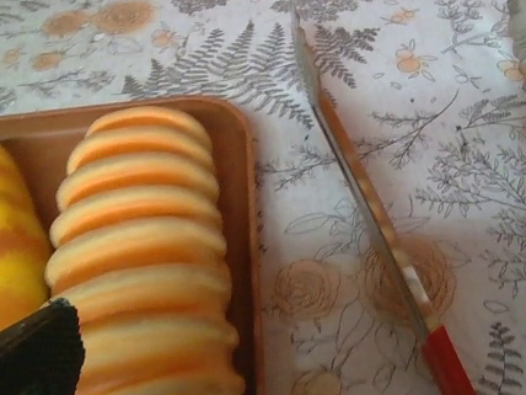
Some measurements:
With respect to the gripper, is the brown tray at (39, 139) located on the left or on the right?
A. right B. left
B
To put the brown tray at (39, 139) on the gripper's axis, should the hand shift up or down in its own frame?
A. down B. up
A
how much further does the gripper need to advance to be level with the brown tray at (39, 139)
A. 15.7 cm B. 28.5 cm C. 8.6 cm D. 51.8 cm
A
